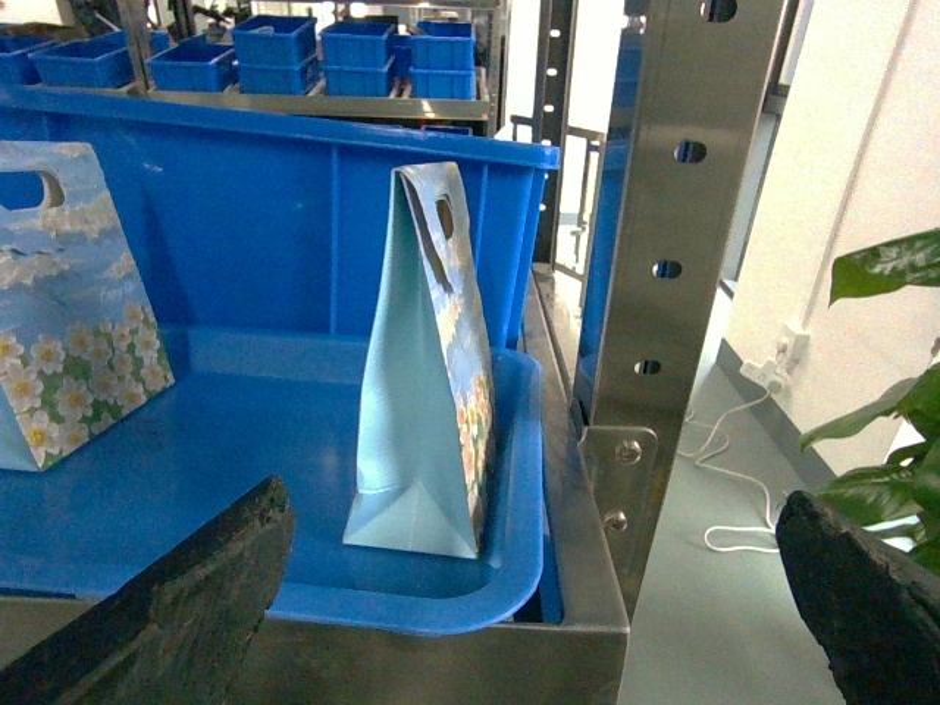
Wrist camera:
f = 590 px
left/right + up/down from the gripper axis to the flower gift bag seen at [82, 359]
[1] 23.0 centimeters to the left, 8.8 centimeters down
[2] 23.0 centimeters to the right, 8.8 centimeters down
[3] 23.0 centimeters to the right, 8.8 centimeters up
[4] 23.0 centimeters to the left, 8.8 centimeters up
1

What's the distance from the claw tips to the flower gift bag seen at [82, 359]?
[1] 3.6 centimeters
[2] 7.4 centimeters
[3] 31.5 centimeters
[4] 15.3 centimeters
3

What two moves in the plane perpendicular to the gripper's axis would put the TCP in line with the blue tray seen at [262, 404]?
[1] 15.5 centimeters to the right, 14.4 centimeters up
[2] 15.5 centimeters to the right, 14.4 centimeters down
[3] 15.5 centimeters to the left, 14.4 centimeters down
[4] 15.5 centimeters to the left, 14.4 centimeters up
3

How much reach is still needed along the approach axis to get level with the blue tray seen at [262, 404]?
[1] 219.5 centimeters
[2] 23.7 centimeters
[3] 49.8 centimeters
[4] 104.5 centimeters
2

